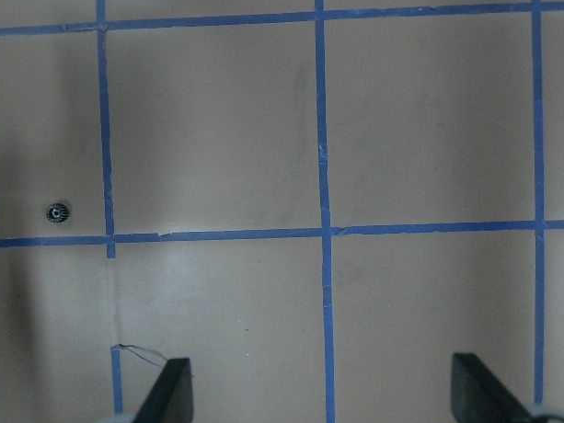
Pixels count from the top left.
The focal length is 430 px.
Judging from the image, how far is the point at (492,254) from the point at (472,417)? Report lengths in centimeters. Roughly is fine. Number only.
39
Say whether the point at (380,185) is located less than 100 centimeters from the camera that shot this.
yes
So how far away from us is the point at (194,99) in this picture? Report lengths in centimeters. Roughly is fine. Number only.
48
Which is closest to the camera between the point at (472,417) and the point at (492,254)?
point at (472,417)
How far from the camera would you say the point at (118,62) is? Report lengths in centimeters. Roughly is fine. Number only.
48
depth of the point at (351,406)
Report lengths in centimeters. Roughly is fine. Number only.
49
Estimate the camera's range to the point at (407,292). Report lengths in centimeters. Roughly is fine. Number only.
48
